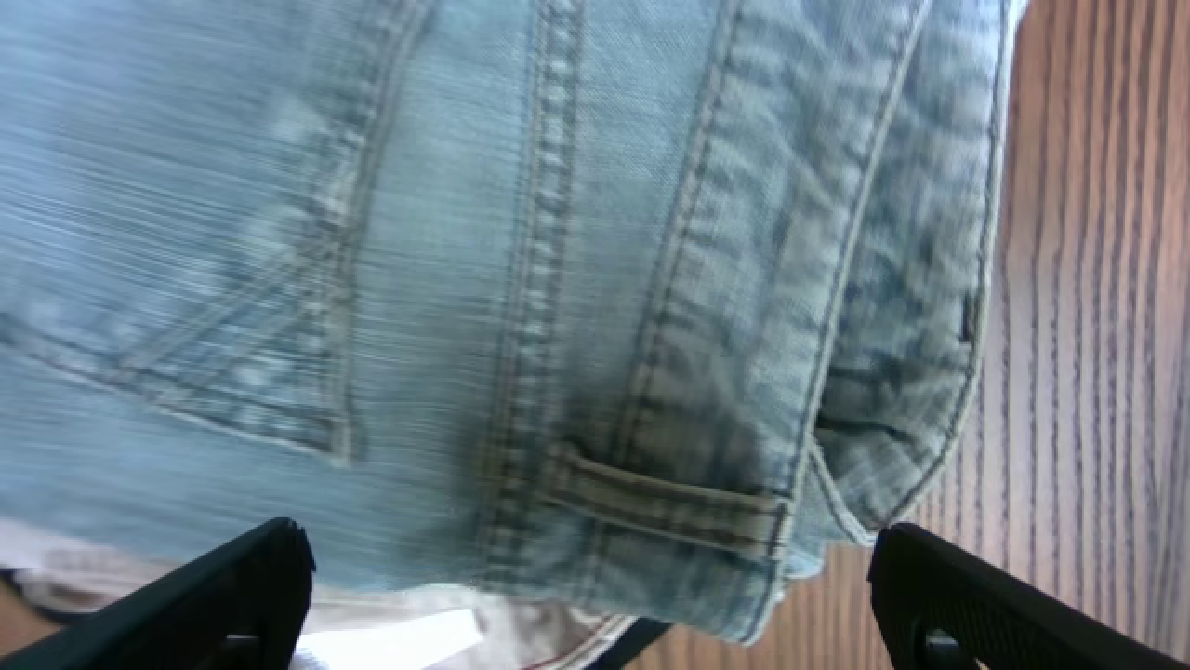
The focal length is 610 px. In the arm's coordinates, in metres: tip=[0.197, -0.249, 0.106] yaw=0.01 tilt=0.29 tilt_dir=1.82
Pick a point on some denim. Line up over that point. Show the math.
Denim: at (493, 280)
Going straight down, the gripper lands at: (614, 391)
Offset right in the picture ≈ -0.027 m
Offset up in the picture ≈ 0.039 m
Picture right, in the arm's axes = (cos(yaw), sin(yaw)) = (cos(0.01), sin(0.01)) = (1.000, 0.010)
Picture up, in the arm's axes = (-sin(yaw), cos(yaw)) = (-0.010, 1.000)
Move = offset right × picture right + offset up × picture up = -0.027 × (1.000, 0.010) + 0.039 × (-0.010, 1.000) = (-0.027, 0.039) m
Goal = tip + move = (0.197, -0.249) + (-0.027, 0.039) = (0.170, -0.210) m
Length of the move = √((-0.027)² + 0.039²) = 0.047 m
Lined up already (within 0.02 m)? 0.047 ≥ 0.02, so no
